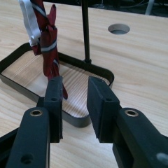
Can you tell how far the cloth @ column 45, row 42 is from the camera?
It's about 168 mm away.
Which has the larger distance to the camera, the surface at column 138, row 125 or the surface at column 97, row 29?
Probably the surface at column 97, row 29.
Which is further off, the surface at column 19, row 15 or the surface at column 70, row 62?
My answer is the surface at column 19, row 15.
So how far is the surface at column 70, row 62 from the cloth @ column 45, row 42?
Around 115 mm, point to point.
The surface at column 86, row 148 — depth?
Depth: 198 mm.
